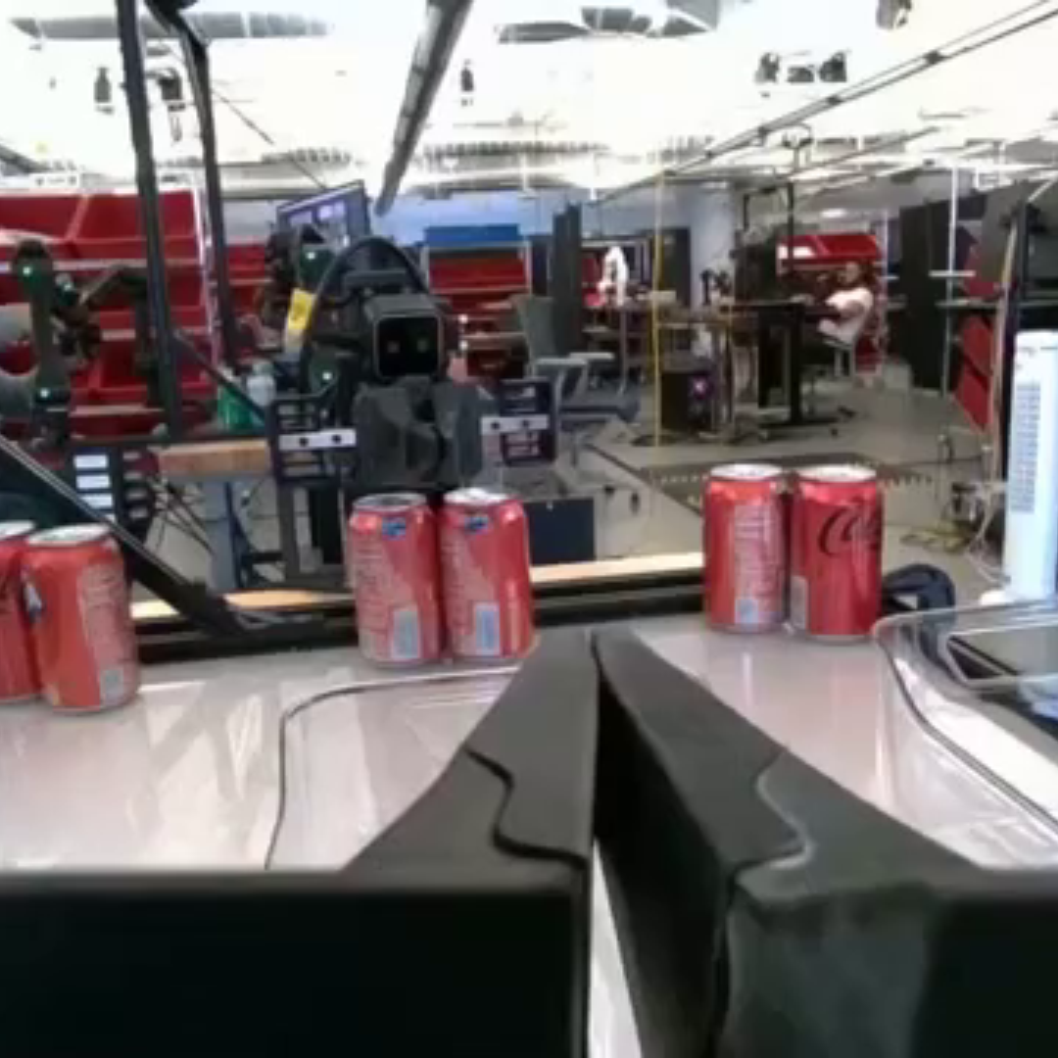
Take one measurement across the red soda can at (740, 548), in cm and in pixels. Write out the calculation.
Physical span ~ 6.1 cm
Endpoints: (703, 548), (786, 548)
Apparent span = 786 - 703 = 83 px
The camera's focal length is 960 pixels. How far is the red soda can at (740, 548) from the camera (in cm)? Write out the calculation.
Distance from the camera = focal length * physical span / apparent span = 960 * 6.1 / 83 = 70.6 cm
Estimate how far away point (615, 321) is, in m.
4.734
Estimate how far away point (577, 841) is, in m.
0.063
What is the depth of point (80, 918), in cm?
3.6
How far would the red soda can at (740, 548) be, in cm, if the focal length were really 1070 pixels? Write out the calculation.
Distance from the camera = focal length * physical span / apparent span = 1070 * 6.1 / 83 = 78.6 cm
